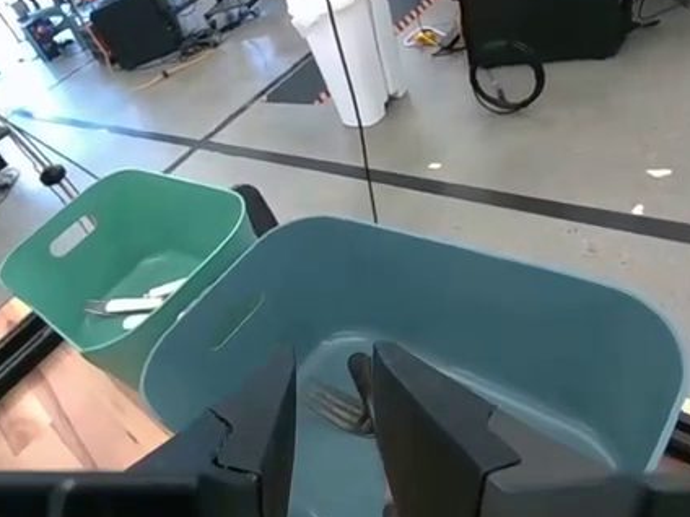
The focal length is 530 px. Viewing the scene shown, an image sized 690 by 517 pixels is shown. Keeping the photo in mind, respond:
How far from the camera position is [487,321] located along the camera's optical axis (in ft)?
1.134

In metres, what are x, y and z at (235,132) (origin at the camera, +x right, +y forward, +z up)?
(-0.600, 2.825, 0.681)

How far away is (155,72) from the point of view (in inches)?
161.96

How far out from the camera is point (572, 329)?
0.997 ft

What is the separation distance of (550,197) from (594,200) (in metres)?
0.124

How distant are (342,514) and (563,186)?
1.591 meters

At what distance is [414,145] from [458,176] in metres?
0.327

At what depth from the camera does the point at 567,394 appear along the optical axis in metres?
0.338

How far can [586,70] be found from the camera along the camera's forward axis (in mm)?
2144

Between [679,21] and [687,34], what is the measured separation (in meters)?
0.112

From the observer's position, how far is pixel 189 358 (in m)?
0.365

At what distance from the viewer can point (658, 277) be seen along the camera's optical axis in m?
1.385

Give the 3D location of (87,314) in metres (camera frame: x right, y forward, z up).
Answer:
(-0.304, 0.591, -0.066)

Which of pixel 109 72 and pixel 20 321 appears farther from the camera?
pixel 109 72

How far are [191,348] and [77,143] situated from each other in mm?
3762

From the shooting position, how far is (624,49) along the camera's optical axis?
2167 millimetres

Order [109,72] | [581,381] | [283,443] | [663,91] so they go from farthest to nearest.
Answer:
[109,72] > [663,91] > [581,381] > [283,443]

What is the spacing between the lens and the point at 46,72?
463.6 cm

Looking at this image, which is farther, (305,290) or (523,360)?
(305,290)

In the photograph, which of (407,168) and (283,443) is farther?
(407,168)

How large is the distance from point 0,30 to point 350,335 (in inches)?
206.92

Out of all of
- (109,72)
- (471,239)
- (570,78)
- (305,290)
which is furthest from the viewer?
(109,72)

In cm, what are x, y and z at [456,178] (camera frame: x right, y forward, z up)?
(39.0, 194.1, 28.6)
